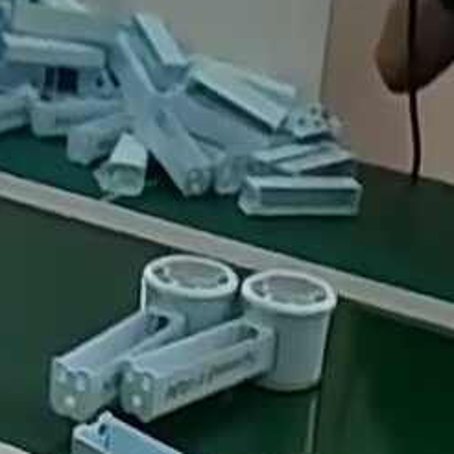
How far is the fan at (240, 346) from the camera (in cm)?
67.8
